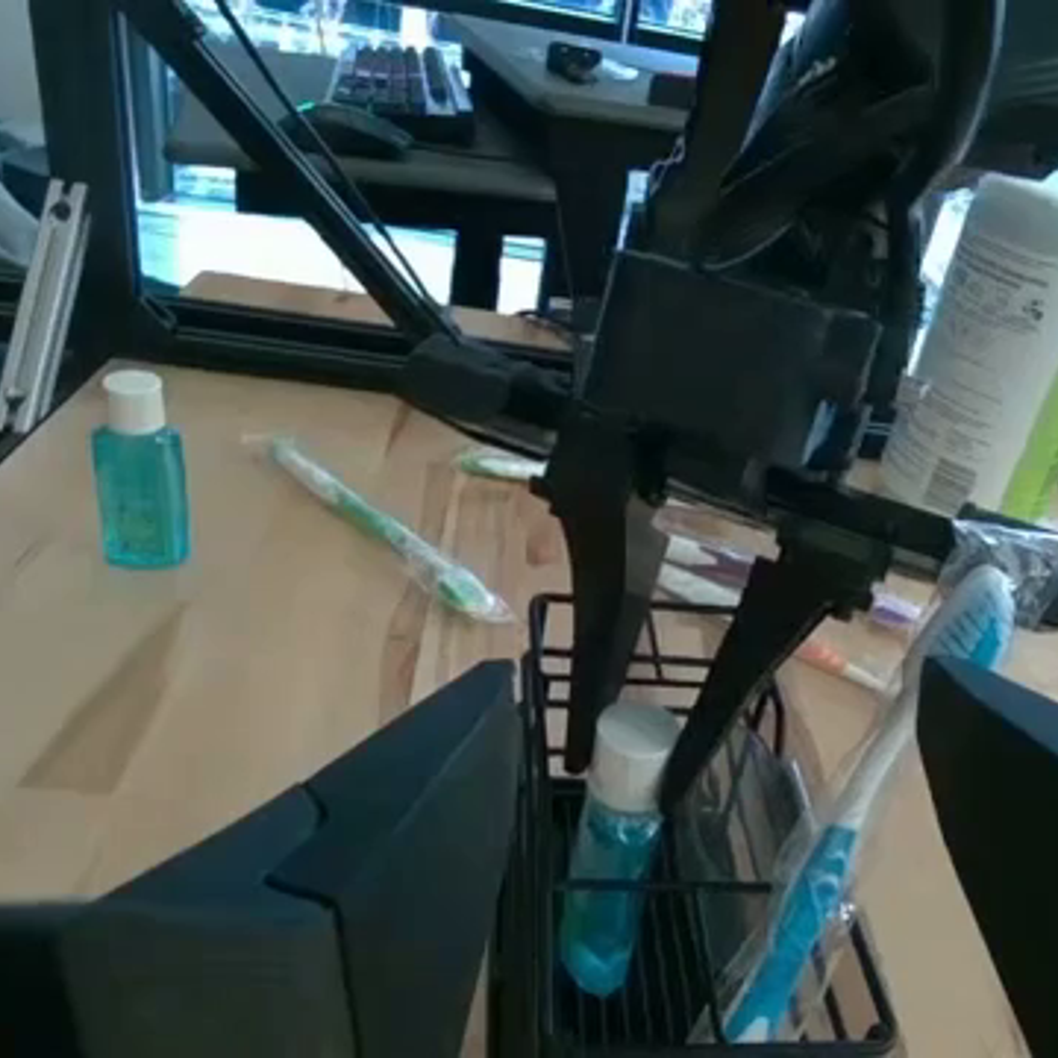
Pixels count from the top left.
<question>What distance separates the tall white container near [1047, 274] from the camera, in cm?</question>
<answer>approximately 51.4cm</answer>
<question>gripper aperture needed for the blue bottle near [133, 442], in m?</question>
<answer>approximately 0.037m</answer>
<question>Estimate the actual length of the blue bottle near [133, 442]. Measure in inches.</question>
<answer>approximately 3.7in</answer>
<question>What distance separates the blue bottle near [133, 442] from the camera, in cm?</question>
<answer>approximately 40.7cm</answer>
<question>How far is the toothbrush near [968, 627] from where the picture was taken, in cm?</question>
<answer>approximately 20.7cm</answer>
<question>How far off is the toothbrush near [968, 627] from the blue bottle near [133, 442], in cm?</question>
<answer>approximately 35.7cm</answer>
